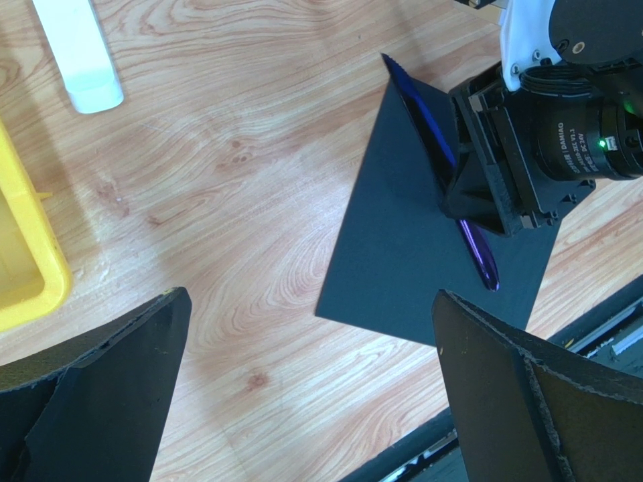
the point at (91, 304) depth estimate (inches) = 11.4
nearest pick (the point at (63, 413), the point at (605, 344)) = point at (63, 413)
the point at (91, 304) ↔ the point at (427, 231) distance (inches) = 10.2
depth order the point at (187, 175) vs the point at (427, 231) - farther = point at (427, 231)
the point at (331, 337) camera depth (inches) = 13.6
